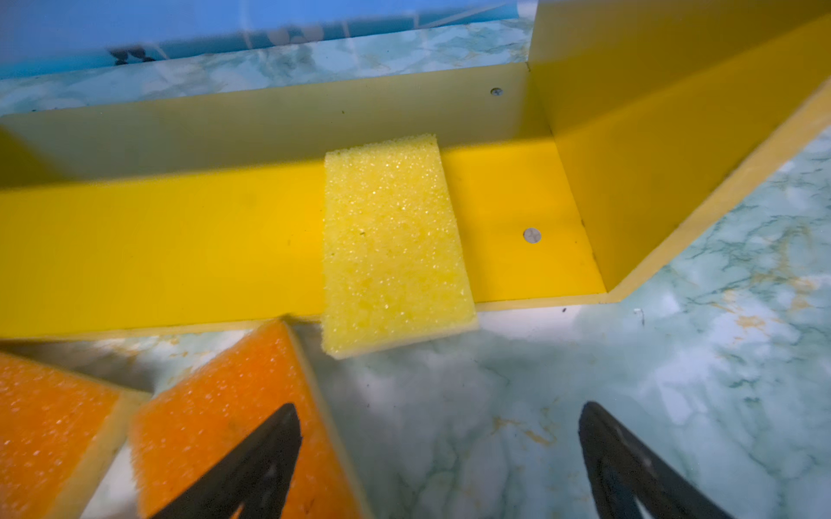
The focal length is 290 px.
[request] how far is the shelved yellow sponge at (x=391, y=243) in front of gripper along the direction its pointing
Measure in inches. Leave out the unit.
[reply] 2.8
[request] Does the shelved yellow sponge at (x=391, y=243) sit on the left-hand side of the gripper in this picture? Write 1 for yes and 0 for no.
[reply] 1
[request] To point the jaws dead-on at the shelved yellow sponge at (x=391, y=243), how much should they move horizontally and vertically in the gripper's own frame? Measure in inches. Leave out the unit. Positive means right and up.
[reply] [-0.8, 1.1]
